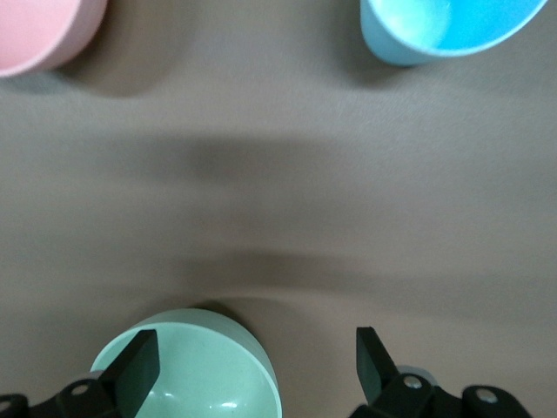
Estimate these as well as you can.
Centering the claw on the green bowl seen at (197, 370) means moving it 5.6 cm left and 8.3 cm down.
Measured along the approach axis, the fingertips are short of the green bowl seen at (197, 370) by 10.1 cm.
